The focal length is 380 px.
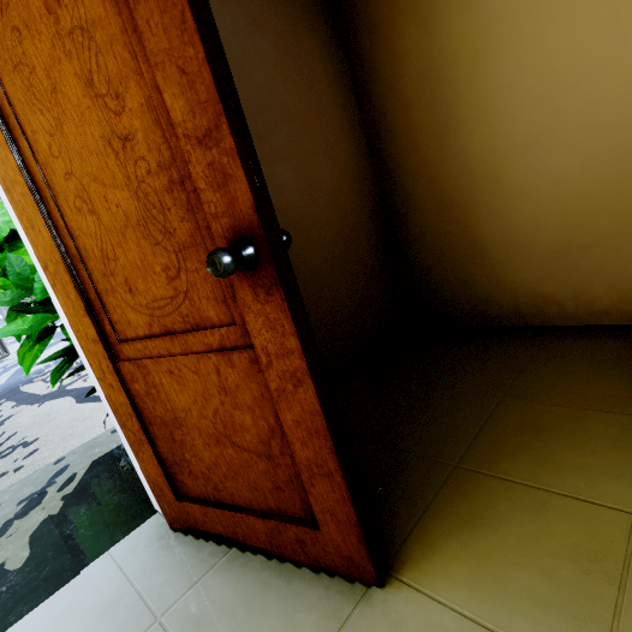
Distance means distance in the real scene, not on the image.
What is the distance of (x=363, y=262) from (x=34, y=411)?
5225mm

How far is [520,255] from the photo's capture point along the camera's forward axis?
232 cm

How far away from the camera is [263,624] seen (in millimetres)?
1075

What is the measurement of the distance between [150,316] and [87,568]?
113cm

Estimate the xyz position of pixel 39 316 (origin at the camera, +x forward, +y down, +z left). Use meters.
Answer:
(2.06, 0.00, 1.52)

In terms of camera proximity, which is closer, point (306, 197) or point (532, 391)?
point (532, 391)

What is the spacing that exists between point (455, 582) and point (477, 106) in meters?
2.25

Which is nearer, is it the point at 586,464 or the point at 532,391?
the point at 586,464

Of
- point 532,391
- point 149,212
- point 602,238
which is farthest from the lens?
point 602,238

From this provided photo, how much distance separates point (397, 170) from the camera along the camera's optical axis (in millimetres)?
2620

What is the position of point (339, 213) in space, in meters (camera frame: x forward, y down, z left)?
(2.47, -0.65, -0.14)

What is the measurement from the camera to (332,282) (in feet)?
7.91

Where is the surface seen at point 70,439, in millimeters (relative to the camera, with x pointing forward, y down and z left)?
(3821, 1257, 2513)

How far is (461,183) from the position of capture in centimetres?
238

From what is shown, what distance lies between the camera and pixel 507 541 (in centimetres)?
112

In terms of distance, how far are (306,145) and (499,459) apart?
1.90 metres

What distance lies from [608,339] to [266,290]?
1.98m

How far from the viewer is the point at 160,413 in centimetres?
131

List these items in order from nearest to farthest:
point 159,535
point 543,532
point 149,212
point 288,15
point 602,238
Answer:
point 149,212
point 543,532
point 159,535
point 602,238
point 288,15

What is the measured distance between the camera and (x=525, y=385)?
1.84 meters

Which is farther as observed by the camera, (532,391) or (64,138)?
(532,391)

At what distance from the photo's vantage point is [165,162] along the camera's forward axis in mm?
924

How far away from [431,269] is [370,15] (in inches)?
63.1
